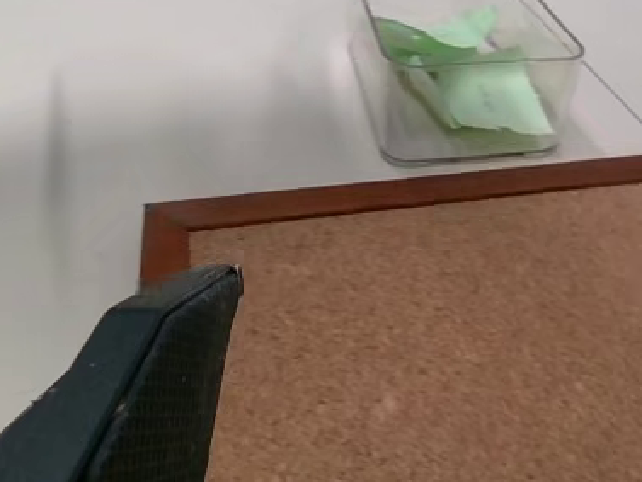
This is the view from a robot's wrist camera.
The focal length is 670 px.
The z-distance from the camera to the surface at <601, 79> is 15.8 inches.
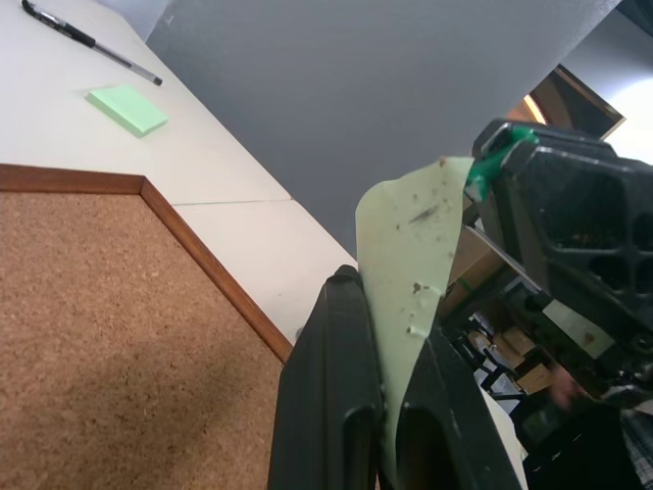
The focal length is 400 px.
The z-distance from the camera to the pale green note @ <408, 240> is 2.7 inches.
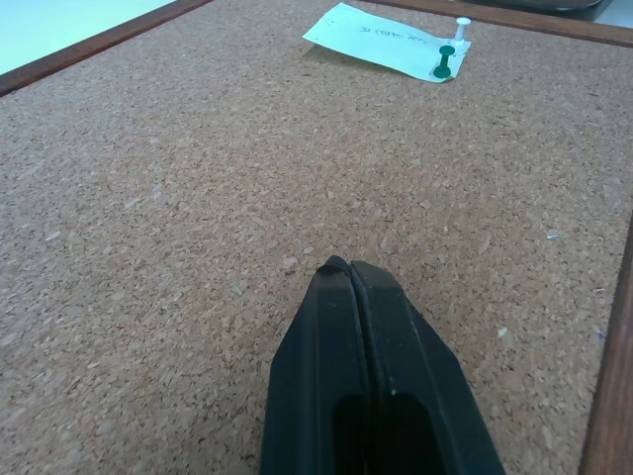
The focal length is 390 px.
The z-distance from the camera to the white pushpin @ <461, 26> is 7.7 inches.
